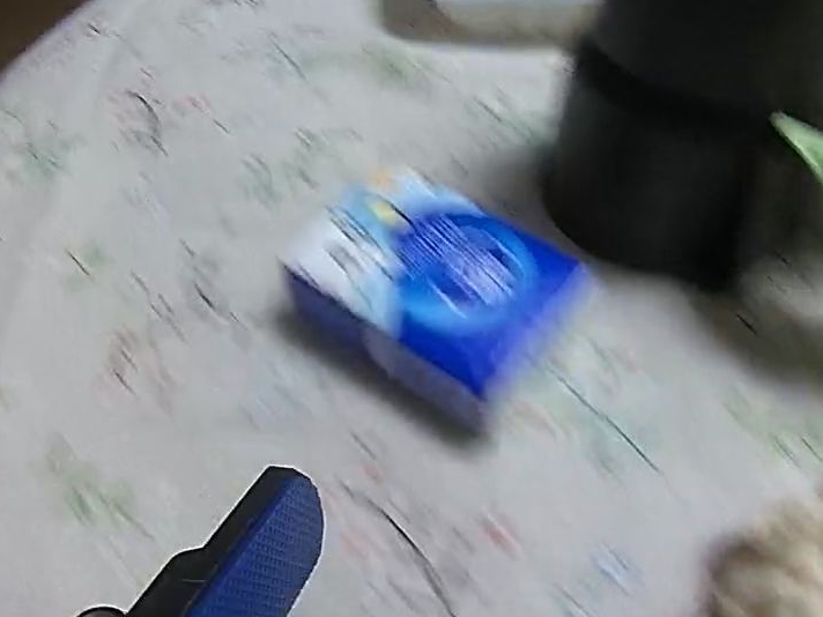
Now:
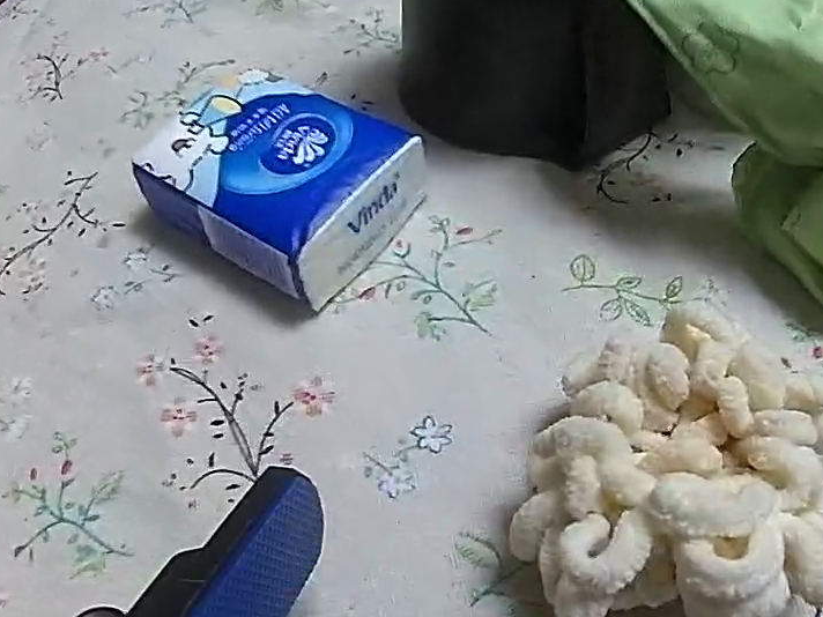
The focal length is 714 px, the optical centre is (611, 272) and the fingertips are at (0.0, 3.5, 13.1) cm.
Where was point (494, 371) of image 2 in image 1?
[668, 509]
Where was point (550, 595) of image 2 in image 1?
out of view
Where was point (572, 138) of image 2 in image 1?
[721, 270]
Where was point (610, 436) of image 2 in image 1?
[817, 600]
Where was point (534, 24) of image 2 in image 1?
[699, 162]
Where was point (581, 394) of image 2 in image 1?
[777, 553]
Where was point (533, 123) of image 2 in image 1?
[685, 252]
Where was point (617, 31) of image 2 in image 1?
[778, 178]
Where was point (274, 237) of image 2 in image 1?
[456, 369]
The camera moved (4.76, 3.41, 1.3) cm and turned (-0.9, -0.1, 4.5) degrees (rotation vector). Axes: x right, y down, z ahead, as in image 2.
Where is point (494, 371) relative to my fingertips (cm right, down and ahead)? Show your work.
In image 1: (668, 509)
Lens distortion: small
Without the rotation = (668, 509) rotated by (0.9, 0.1, -4.5) degrees = (687, 491)
Parallax in x = 687 - 494 = 193 px
Pixels from centre = 687 - 611 = 76 px
Depth = (focal length · move right - pixels from centre · move ahead) / parallax = (714 · 4.76 - 76 · 1.3) / 193 = (3398.64 - 98.8) / 193 = 3299.84 / 193 = 17.1 cm
Right of the camera = (x - centre x) · depth / focal length = (494 - 611) · 17.1 / 714 = -2.8 cm
Down from the camera = (y - centre y) · depth / focal length = (371 - 272) · 17.1 / 714 = 2.4 cm
Offset = (right, down, depth) - fingertips = (-2.8, 2.4, 17.1) - (0.0, 3.5, 13.1) = (-2.8, -1.1, 4.0) cm
If I closed now, would that point be between the fingertips? no
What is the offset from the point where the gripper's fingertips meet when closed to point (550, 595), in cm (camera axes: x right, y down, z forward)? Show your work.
In image 1: out of view, so can't triangulate
Depth by eye ≈ 11.3 cm
Right of the camera ≈ -1.0 cm
Down from the camera ≈ 5.5 cm
Offset = (right, down, depth) - fingertips = (-1.0, 5.5, 11.3) - (0.0, 3.5, 13.1) = (-1.0, 2.0, -1.8) cm
If I closed now, would that point be between the fingertips? maybe
